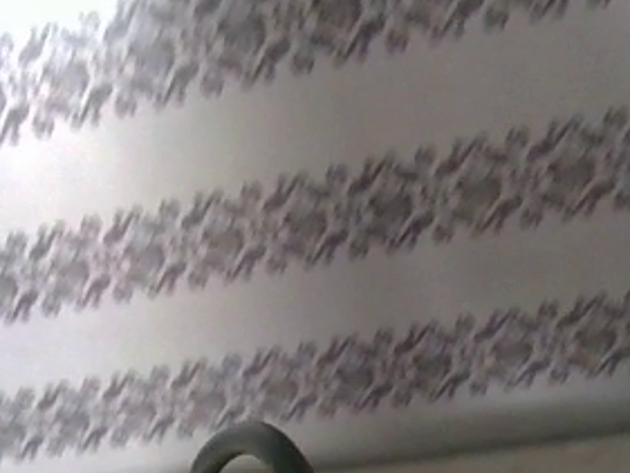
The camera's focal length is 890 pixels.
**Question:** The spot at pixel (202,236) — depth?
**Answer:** About 0.621 m from the camera.

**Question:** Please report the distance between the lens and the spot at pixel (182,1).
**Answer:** I'd say 0.543 m.

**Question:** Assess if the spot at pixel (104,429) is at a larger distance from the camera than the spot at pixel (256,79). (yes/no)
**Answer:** Yes.

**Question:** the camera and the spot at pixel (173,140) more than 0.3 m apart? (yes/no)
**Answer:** Yes.

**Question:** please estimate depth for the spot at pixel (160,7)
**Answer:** About 0.547 m.

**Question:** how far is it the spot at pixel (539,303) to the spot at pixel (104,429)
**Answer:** Straight line: 0.364 m.

